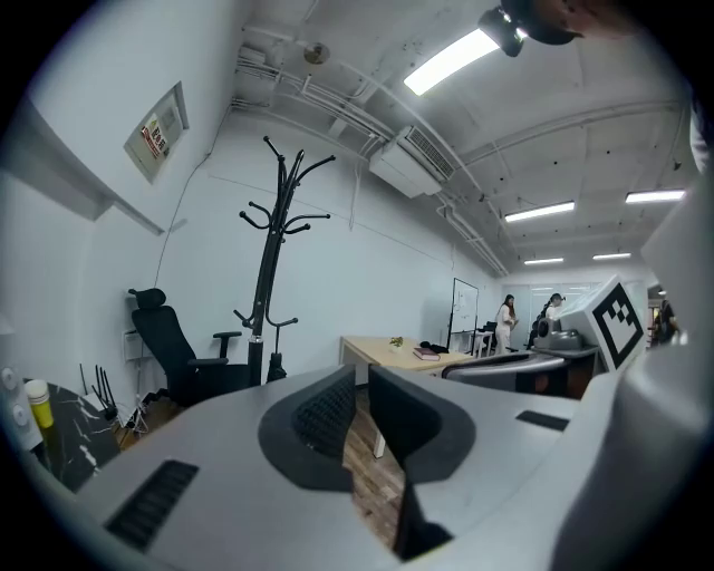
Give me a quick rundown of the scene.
It's a wide fisheye view of a white-walled office, with the gripper's two dark jaws in the foreground. A black coat rack and a black office chair stand on the left, and there's a light wood desk with a few items on it past the jaws. People are standing further back on the right, near a whiteboard.
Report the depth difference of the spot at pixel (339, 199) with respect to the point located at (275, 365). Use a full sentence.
Taking the point located at (275, 365) as the reference, the spot at pixel (339, 199) is farther away by 1.4 metres.
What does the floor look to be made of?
It looks like wood or wood-effect planks.
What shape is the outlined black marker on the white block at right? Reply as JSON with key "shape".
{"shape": "square"}
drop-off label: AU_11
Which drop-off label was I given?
AU_11
